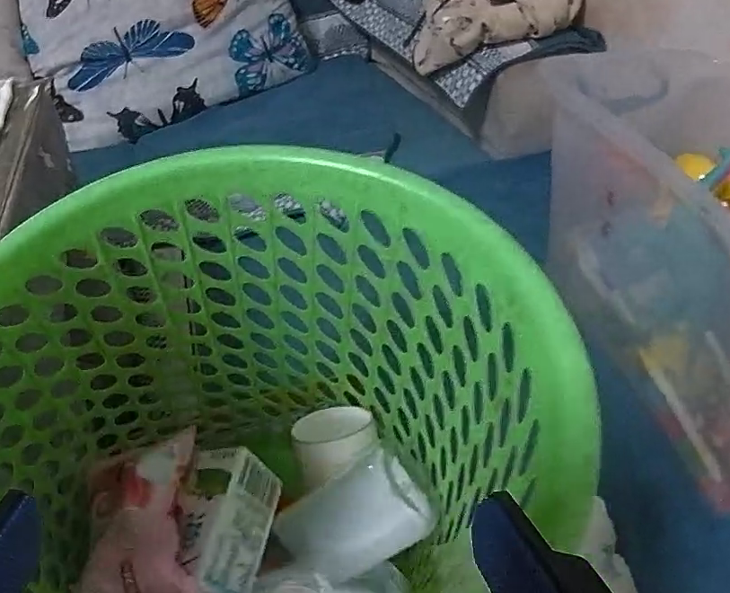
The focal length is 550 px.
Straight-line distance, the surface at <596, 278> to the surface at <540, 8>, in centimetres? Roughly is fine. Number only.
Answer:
45
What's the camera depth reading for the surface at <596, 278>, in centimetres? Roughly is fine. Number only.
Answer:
53
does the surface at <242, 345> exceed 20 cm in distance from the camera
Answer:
yep
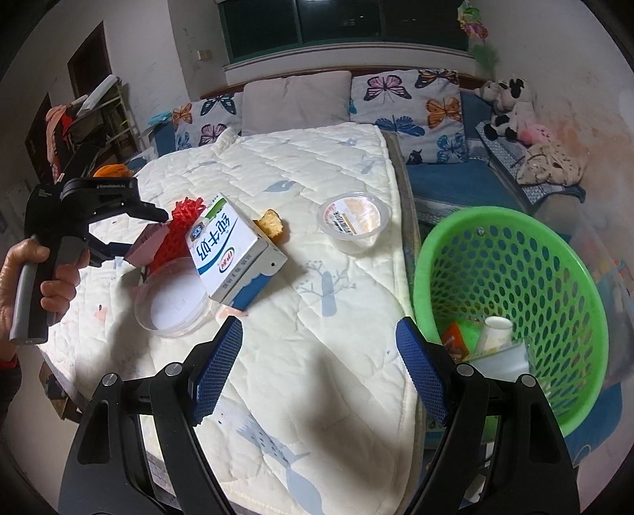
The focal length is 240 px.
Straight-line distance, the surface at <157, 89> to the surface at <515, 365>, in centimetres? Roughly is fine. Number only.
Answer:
224
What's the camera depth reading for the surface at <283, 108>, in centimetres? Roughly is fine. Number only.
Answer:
103
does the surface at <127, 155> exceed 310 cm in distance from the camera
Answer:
nope
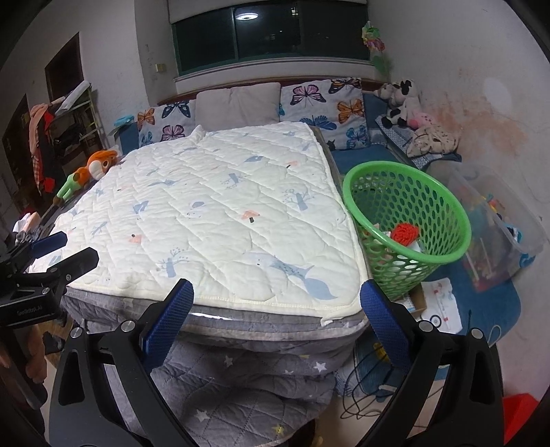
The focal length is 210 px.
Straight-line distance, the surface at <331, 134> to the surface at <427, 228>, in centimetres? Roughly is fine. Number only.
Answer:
96
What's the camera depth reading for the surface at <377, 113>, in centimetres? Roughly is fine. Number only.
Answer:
121
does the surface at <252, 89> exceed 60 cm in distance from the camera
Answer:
yep
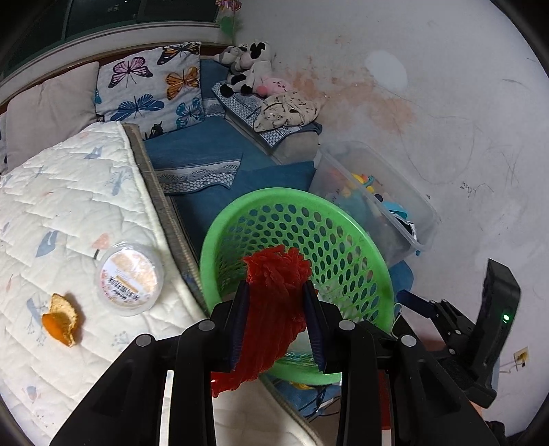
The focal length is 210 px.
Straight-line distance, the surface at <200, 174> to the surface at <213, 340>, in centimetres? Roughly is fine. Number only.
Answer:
75
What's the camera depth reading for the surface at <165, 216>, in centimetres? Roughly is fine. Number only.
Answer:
25
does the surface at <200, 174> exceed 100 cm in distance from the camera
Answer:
nope
